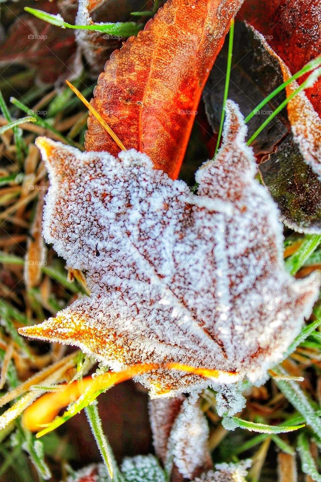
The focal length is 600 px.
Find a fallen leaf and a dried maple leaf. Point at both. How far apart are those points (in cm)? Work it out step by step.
Fallen leaf: at (278, 132), depth ≈ 14.3 cm
Dried maple leaf: at (172, 263), depth ≈ 12.8 cm
Offset in the image plane ≈ 4.0 cm
Depth offset = 14.3 - 12.8 = 1.5 cm
Total distance = sqrt(offset in the image plane^2 + depth offset^2) = sqrt(4.0^2 + 1.5^2) = 4.3 cm
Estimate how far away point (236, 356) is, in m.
0.129
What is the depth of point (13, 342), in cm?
16.4
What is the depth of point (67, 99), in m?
0.163
